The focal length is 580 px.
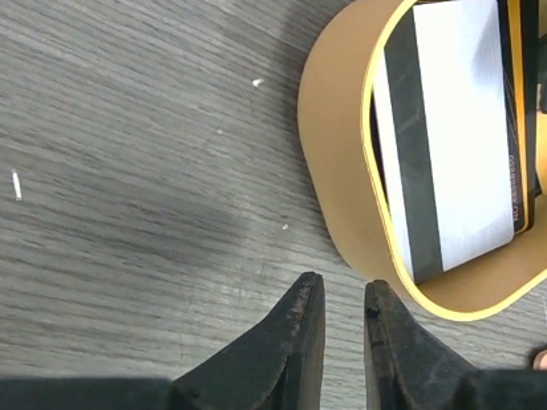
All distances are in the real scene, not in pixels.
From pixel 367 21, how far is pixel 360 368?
0.399 feet

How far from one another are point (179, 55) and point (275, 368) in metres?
0.103

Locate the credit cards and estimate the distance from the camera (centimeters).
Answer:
(458, 134), 17.9 centimeters

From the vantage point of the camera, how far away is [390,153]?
0.168 metres

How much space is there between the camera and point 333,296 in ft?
0.642

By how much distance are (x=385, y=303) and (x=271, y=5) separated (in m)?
0.099

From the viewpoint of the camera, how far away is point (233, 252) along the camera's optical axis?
0.579ft

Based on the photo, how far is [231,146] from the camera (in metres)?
0.171

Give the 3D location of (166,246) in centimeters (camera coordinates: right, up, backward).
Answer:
(-2.9, -1.2, -16.7)

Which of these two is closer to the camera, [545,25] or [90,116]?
[90,116]

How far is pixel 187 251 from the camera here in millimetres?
170

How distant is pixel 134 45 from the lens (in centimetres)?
15.6

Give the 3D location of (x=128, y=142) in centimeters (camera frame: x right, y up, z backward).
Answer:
(-3.8, 1.6, -15.8)

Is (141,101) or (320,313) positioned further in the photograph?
(141,101)

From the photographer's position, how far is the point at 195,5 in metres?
0.161

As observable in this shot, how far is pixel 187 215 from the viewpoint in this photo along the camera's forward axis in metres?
0.169

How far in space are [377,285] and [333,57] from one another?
0.210 ft

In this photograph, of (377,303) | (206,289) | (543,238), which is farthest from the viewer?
(543,238)
